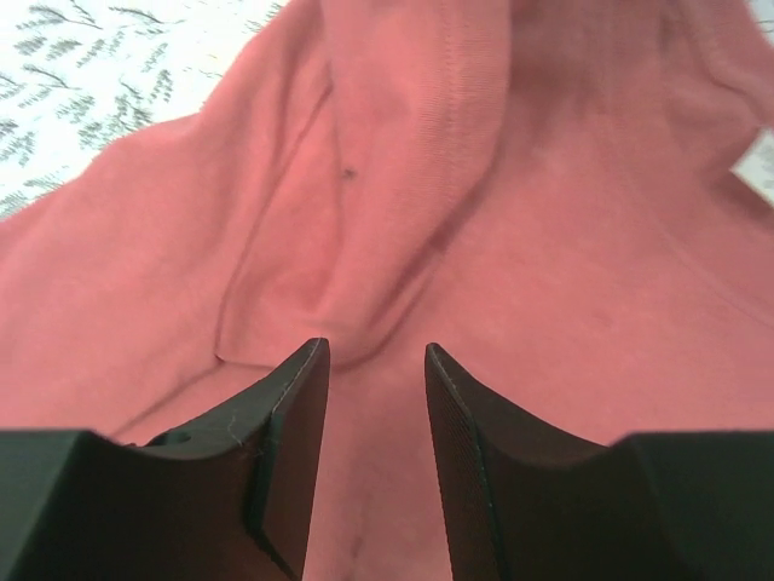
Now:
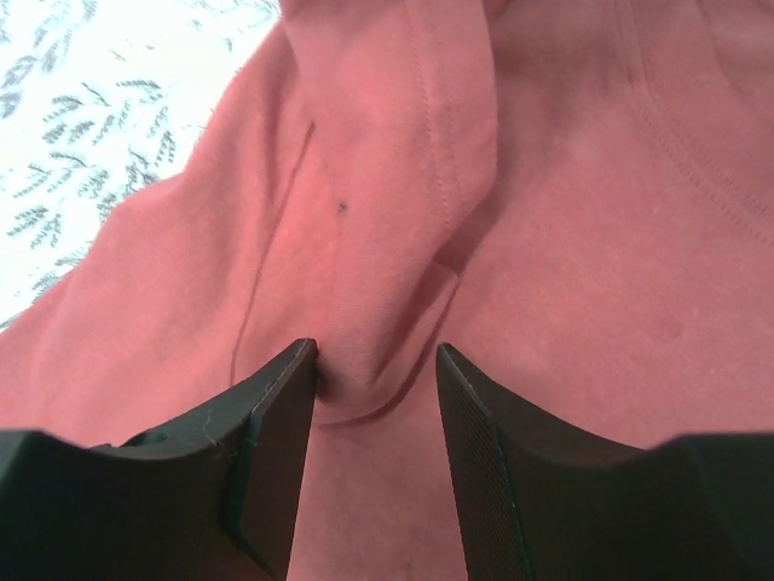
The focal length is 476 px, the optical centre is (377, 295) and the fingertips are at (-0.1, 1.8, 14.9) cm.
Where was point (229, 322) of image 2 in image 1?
[222, 268]
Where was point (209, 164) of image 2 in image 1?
[226, 115]
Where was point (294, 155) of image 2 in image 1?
[303, 119]
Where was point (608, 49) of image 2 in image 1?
[588, 81]
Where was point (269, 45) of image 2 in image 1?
[295, 9]
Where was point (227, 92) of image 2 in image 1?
[249, 47]
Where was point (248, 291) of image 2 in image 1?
[244, 241]
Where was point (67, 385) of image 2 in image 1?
[35, 309]
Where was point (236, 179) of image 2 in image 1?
[246, 133]
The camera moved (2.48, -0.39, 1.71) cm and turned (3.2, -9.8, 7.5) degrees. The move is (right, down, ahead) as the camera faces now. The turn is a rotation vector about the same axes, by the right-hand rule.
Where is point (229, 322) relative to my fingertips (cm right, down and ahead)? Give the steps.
Same point in image 1: (222, 268)
Lens distortion: small
Without the rotation = (222, 268) rotated by (-3.2, 9.8, -7.5) degrees = (308, 310)
Shift in x = 308 - 229 = 79 px
Pixels from centre = 308 - 377 = -69 px
Depth = (focal length · move right - pixels from centre · move ahead) / shift = (476 · 2.48 - (-69) · 1.71) / 79 = (1180.48 - (-117.99)) / 79 = 1298.47 / 79 = 16.4 cm
Right of the camera = (x - centre x) · depth / focal length = (229 - 377) · 16.4 / 476 = -5.1 cm
Down from the camera = (y - centre y) · depth / focal length = (322 - 295) · 16.4 / 476 = 0.9 cm
Offset = (right, down, depth) - fingertips = (-5.1, 0.9, 16.4) - (-0.1, 1.8, 14.9) = (-5.0, -0.9, 1.5) cm
Between the fingers? no
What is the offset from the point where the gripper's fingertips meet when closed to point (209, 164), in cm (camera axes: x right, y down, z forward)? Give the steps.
Same point in image 1: (226, 115)
Lens distortion: small
Without the rotation = (226, 115) rotated by (-3.2, 9.8, -7.5) degrees = (295, 166)
Shift in x = 295 - 209 = 86 px
Pixels from centre = 295 - 377 = -82 px
Depth = (focal length · move right - pixels from centre · move ahead) / shift = (476 · 2.48 - (-82) · 1.71) / 86 = (1180.48 - (-140.22)) / 86 = 1320.7 / 86 = 15.4 cm
Right of the camera = (x - centre x) · depth / focal length = (209 - 377) · 15.4 / 476 = -5.4 cm
Down from the camera = (y - centre y) · depth / focal length = (164 - 295) · 15.4 / 476 = -4.2 cm
Offset = (right, down, depth) - fingertips = (-5.4, -4.2, 15.4) - (-0.1, 1.8, 14.9) = (-5.3, -6.0, 0.5) cm
Between the fingers? no
